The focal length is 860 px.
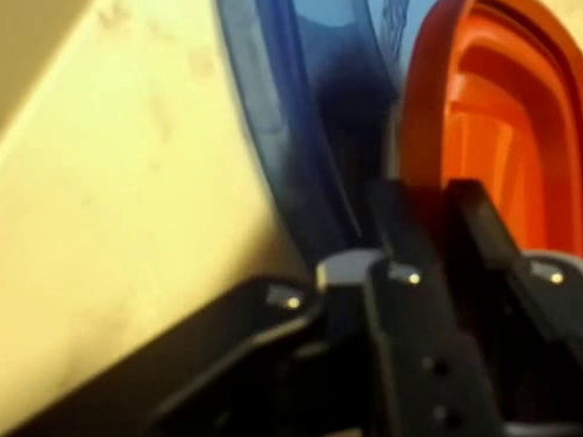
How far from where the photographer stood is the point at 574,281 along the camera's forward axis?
0.428 ft

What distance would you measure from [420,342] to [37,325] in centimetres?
6.2

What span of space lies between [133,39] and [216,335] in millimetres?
61

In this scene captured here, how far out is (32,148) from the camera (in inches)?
5.15

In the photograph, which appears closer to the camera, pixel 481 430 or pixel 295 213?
pixel 481 430

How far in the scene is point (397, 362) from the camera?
4.01 inches

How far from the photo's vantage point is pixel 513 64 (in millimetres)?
223

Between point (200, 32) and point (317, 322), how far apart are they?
0.071m

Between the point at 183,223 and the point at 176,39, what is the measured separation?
3.6 centimetres

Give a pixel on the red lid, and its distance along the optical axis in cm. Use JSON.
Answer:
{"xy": [504, 109], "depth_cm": 23.3}

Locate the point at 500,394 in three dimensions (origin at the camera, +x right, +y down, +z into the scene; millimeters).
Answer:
(33, 27, 138)

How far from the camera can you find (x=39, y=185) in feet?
0.436

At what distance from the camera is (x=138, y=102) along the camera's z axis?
15.2cm

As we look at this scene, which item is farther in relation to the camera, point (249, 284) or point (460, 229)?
point (460, 229)

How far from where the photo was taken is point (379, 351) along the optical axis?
10.5cm

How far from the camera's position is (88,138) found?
14.2cm

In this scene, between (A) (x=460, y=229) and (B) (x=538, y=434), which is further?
(A) (x=460, y=229)

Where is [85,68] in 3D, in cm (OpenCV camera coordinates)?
(-3.4, -2.5, 14.0)
